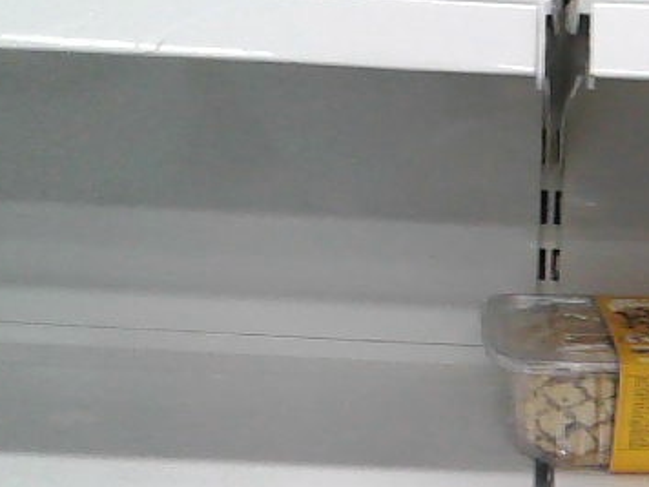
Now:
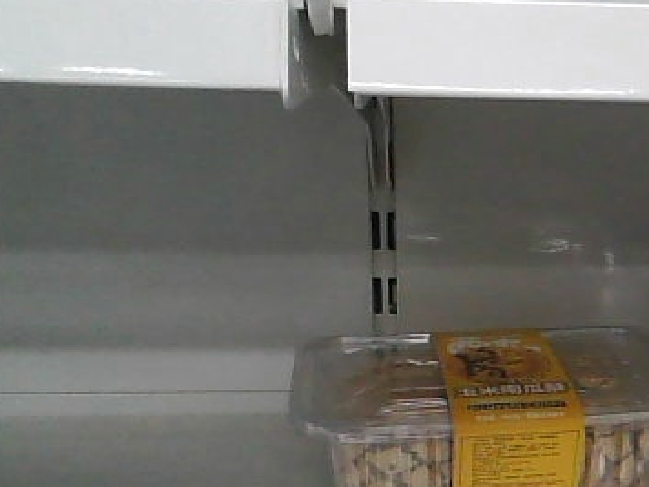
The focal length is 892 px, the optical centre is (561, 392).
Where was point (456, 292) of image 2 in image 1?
[611, 264]
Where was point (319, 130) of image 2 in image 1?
[504, 118]
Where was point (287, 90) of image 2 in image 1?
[541, 74]
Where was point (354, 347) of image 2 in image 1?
[527, 303]
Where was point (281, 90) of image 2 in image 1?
[537, 74]
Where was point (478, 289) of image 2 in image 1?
[630, 261]
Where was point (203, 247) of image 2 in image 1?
[399, 217]
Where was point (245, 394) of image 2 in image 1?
[423, 347]
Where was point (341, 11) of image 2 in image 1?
[585, 17]
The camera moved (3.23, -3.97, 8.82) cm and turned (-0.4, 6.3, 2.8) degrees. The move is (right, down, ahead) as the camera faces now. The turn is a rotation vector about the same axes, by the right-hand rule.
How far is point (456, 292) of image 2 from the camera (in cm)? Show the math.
Match in image 1: (611, 264)
Lens distortion: small
With the camera's turn undone = (611, 264) rotated by (0.4, -6.3, -2.8) degrees = (506, 258)
Shift in x = 506 - 456 = 50 px
Pixels from centre = 506 - 561 = -55 px
Depth = (focal length · move right - pixels from centre · move ahead) / shift = (892 · 3.23 - (-55) · 8.82) / 50 = (2881.16 - (-485.1)) / 50 = 3366.26 / 50 = 67.3 cm
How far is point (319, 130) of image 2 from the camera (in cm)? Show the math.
Match in image 1: (504, 118)
Lens distortion: small
With the camera's turn undone = (504, 118) rotated by (0.4, -6.3, -2.8) degrees = (390, 113)
Shift in x = 390 - 319 = 71 px
Pixels from centre = 390 - 561 = -171 px
Depth = (focal length · move right - pixels from centre · move ahead) / shift = (892 · 3.23 - (-171) · 8.82) / 71 = (2881.16 - (-1508.22)) / 71 = 4389.38 / 71 = 61.8 cm
